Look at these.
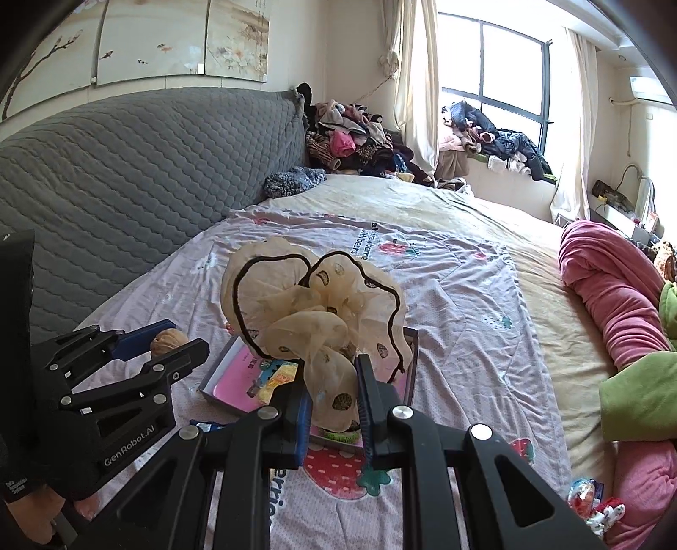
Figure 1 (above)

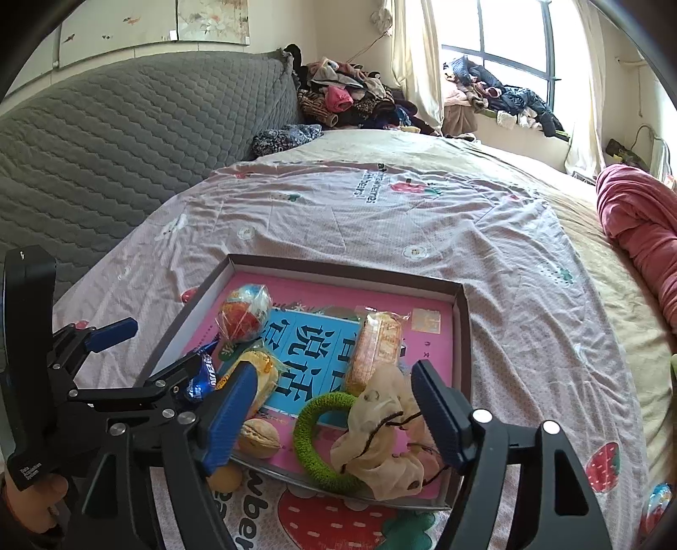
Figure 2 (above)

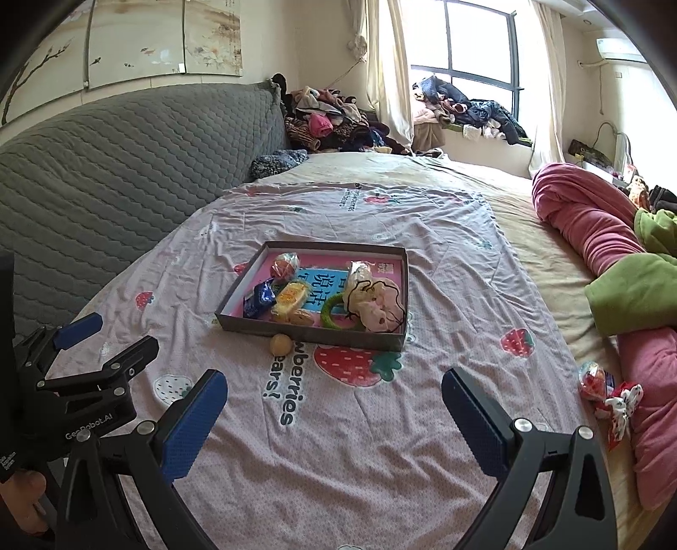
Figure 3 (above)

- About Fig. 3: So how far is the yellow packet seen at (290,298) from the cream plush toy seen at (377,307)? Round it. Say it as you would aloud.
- Fifteen centimetres.
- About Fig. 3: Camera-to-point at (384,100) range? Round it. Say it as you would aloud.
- One hundred ninety centimetres.
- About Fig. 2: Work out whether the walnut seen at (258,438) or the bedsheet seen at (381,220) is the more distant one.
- The bedsheet.
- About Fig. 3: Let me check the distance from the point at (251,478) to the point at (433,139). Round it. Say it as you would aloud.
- Two hundred eighty-six centimetres.
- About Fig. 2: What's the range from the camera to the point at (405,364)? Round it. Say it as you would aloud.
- Twenty-four centimetres.
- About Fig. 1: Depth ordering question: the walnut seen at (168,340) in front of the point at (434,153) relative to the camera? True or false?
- True.
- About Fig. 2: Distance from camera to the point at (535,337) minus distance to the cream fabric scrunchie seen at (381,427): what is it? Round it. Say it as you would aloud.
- Eleven centimetres.
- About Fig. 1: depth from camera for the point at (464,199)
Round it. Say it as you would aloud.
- One hundred twenty-four centimetres.
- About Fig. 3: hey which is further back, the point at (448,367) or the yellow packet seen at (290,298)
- The yellow packet seen at (290,298).
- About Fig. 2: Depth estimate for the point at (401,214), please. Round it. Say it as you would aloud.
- Forty-two centimetres.
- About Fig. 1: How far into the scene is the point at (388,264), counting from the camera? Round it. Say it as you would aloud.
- Sixty-five centimetres.
